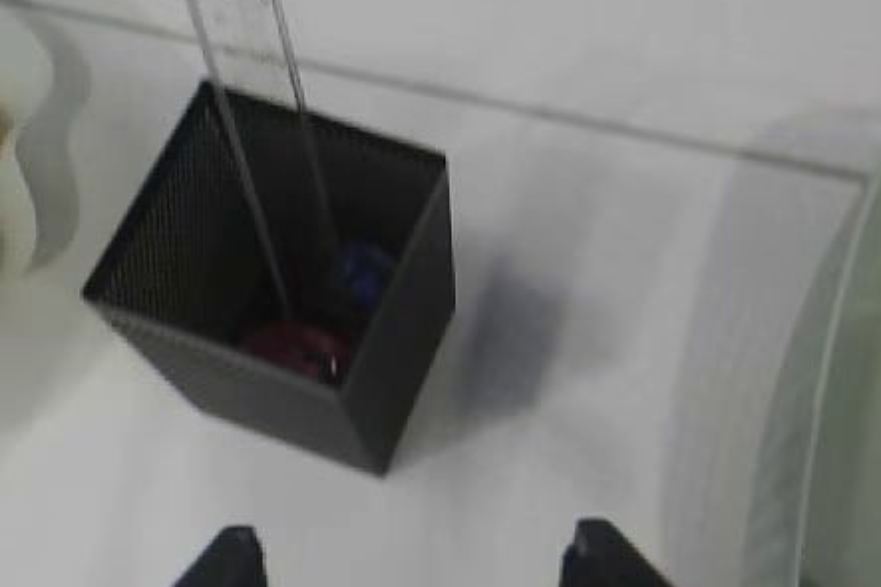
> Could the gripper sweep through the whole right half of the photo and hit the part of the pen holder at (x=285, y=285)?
no
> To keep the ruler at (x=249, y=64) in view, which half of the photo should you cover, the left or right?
right
